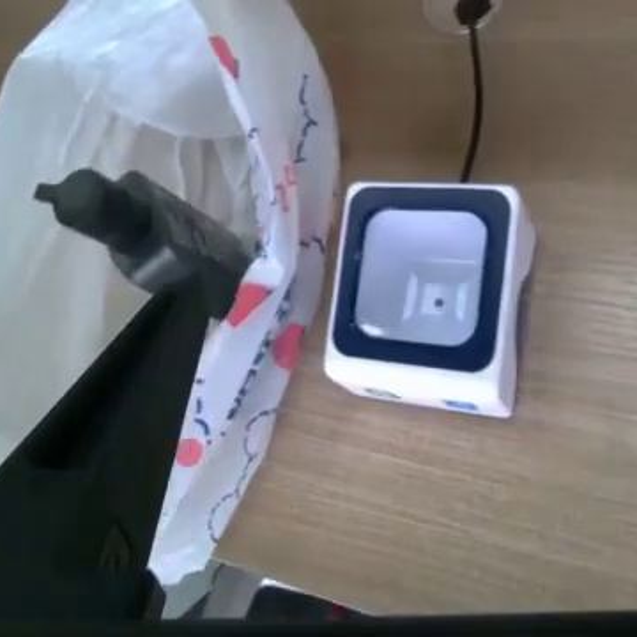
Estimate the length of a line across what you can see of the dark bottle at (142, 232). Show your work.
True size ~ 4.9 cm
Edge pixels: (119, 268), (169, 193)
Size in the image = sqrt((169 - 119)**2 + (268 - 193)**2) = 90 px
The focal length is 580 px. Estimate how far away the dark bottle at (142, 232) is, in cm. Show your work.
Depth = focal length * true size / size in the image = 580 * 4.9 / 90 = 31.6 cm
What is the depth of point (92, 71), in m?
0.365
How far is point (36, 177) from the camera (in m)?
0.372
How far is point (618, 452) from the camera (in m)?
0.301
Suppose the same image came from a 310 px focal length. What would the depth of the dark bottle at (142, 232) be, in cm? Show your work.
Depth = focal length * true size / size in the image = 310 * 4.9 / 90 = 16.9 cm
